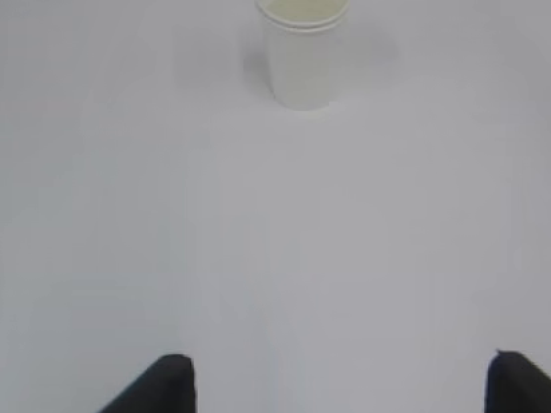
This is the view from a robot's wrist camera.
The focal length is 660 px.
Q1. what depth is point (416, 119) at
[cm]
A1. 50.8 centimetres

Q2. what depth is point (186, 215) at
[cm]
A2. 45.7 centimetres

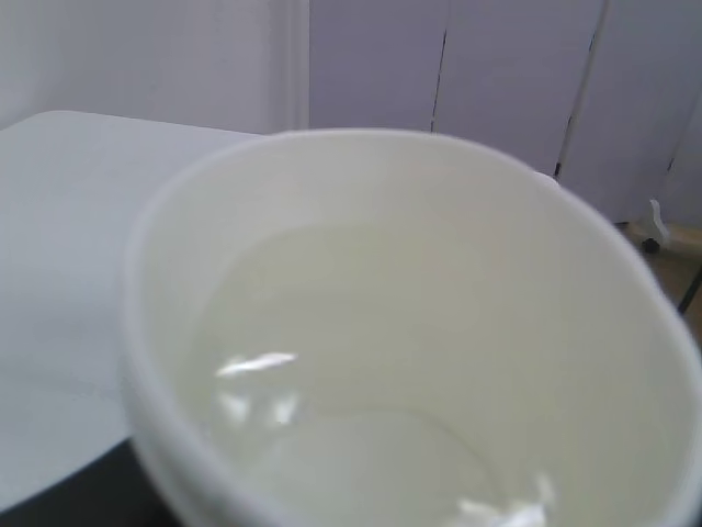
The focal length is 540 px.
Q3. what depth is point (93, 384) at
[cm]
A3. 28.8 centimetres

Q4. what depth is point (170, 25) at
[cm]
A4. 86.1 centimetres

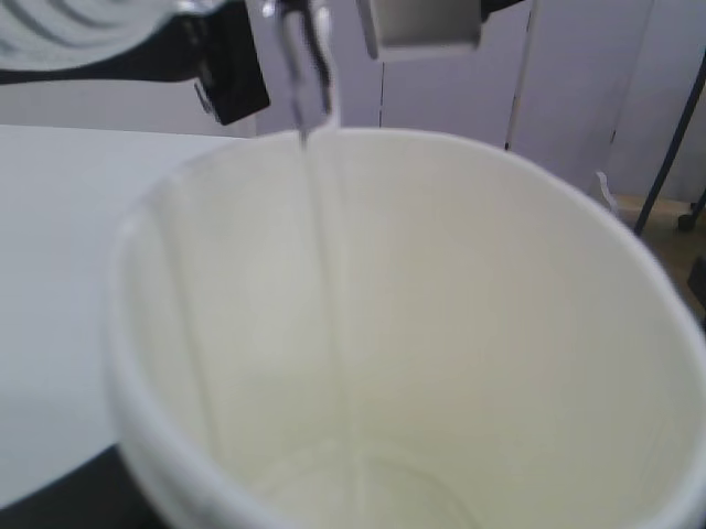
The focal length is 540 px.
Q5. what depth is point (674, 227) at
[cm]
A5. 198.4 centimetres

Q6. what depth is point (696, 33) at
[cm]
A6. 172.4 centimetres

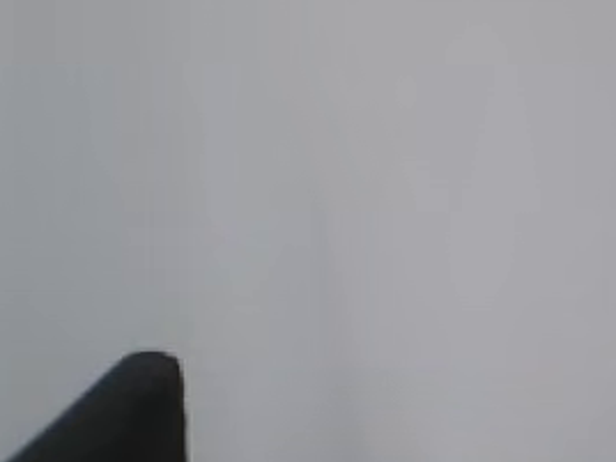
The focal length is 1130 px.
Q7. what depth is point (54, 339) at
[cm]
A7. 36.3 centimetres

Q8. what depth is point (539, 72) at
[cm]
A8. 38.8 centimetres

